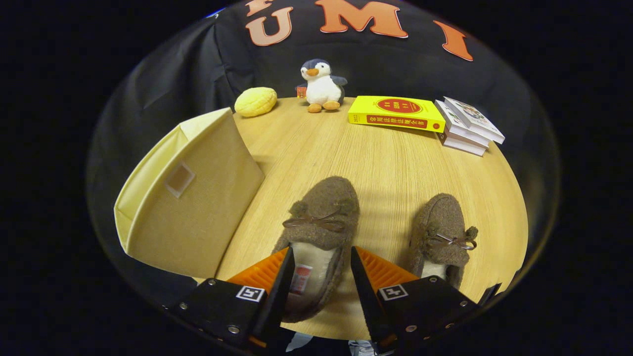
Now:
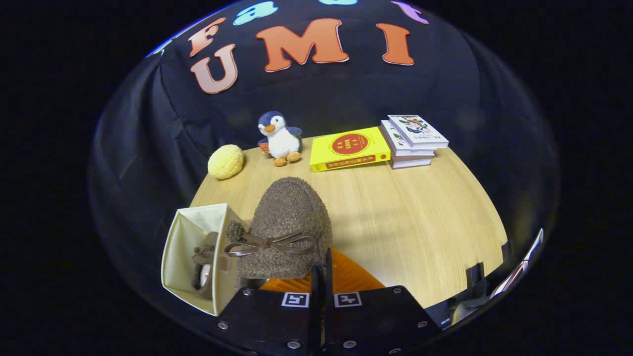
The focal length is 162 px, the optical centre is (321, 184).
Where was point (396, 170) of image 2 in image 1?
[447, 148]
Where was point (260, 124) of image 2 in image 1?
[303, 67]
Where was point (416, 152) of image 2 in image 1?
[471, 136]
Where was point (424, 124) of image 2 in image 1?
[481, 115]
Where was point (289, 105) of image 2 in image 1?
[338, 62]
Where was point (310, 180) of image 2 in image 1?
[344, 130]
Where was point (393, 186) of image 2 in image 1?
[442, 161]
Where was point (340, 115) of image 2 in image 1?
[392, 85]
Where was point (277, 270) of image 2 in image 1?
moved
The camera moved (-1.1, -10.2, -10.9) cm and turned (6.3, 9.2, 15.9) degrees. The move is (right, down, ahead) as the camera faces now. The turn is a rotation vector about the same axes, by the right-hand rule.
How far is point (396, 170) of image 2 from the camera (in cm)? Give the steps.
Same point in image 1: (447, 148)
Lens distortion: too large to triangulate
Depth ≈ 49.8 cm
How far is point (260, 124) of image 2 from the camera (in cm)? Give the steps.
Same point in image 1: (303, 67)
Lens distortion: too large to triangulate
Depth ≈ 51.9 cm
